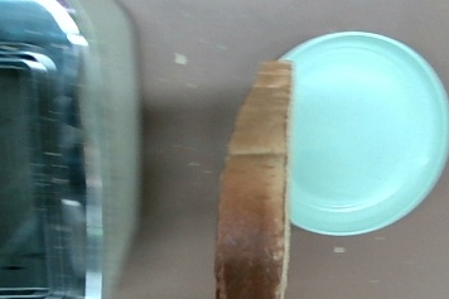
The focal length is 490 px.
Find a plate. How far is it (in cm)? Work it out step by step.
Location: (372, 123)
Endpoints: (364, 32), (373, 230)
Span in the image = sqrt((373 - 364)^2 + (230 - 32)^2) = 198 px
True span: about 19.7 cm
Depth = focal length * true span / span in the image = 490 * 19.7 / 198 = 48.8 cm
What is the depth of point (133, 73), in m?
0.422
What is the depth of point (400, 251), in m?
0.537
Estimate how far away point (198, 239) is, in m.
0.499
